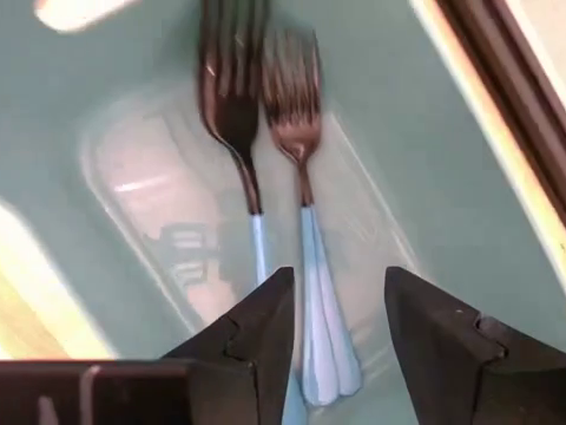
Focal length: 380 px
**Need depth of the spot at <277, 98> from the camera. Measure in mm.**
Approximately 168 mm.

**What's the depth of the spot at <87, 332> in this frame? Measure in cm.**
Approximately 18.5 cm.

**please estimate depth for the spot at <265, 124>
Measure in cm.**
Approximately 18.0 cm.

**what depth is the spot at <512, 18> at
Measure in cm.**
Approximately 18.0 cm.

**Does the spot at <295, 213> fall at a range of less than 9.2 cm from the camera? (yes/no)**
No.

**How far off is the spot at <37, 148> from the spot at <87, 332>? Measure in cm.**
Approximately 8.8 cm.

